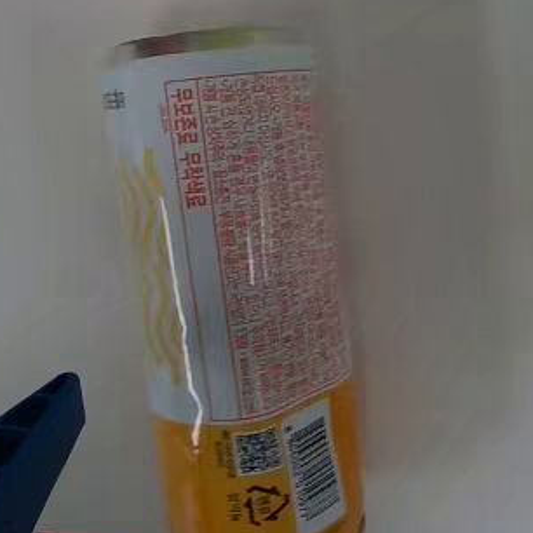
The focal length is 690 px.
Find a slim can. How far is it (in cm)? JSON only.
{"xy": [242, 309], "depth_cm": 15.2}
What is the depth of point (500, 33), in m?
0.179
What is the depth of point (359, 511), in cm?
17.6
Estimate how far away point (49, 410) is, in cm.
12.8
